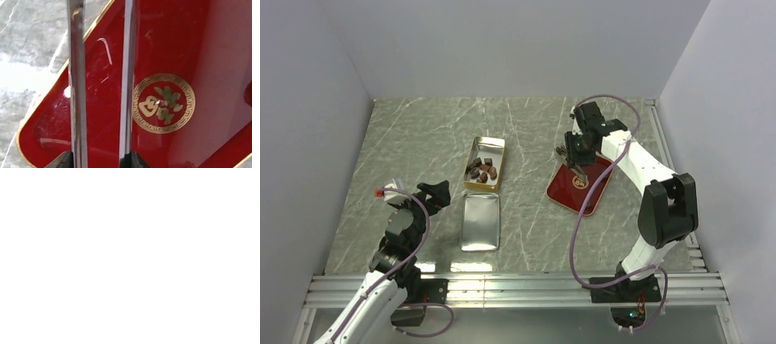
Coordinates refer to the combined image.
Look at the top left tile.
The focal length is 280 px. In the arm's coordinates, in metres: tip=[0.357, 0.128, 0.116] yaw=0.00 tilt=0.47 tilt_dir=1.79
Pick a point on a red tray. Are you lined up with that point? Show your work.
Red tray: pixel (231, 35)
Going straight down, the gripper lands at: (118, 98)
Gap right in the image ≈ 0.087 m
Gap up in the image ≈ 0.055 m
Image right, in the arm's axes = (cos(yaw), sin(yaw)) = (cos(0.00), sin(0.00)) = (1.000, 0.000)
Image up, in the arm's axes = (-sin(yaw), cos(yaw)) = (0.000, 1.000)
Move = gap right × image right + gap up × image up = 0.087 × (1.000, 0.000) + 0.055 × (0.000, 1.000) = (0.087, 0.055) m
New position = tip + move = (0.357, 0.128) + (0.087, 0.055) = (0.444, 0.183) m
Distance to move = √(0.087² + 0.055²) = 0.103 m
Lined up (within 0.02 m)? 0.103 ≥ 0.02, so no
